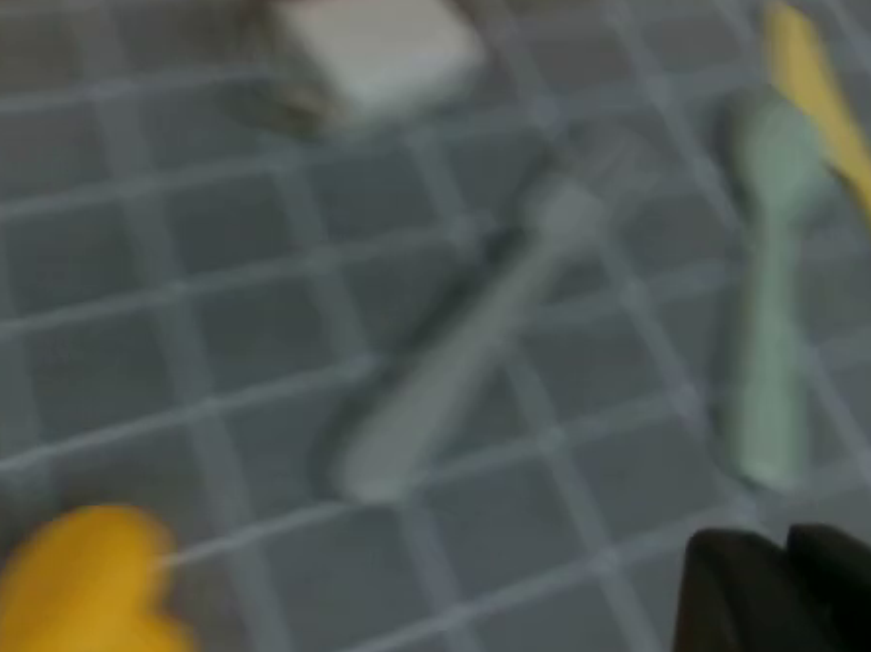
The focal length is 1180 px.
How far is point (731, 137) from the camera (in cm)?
42.7
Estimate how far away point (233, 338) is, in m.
0.34
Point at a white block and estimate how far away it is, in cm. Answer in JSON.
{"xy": [372, 47], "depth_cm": 37.4}
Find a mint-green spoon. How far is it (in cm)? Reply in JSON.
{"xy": [780, 161], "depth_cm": 42.5}
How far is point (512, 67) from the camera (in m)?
0.42
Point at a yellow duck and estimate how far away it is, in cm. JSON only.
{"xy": [77, 643], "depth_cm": 25.8}
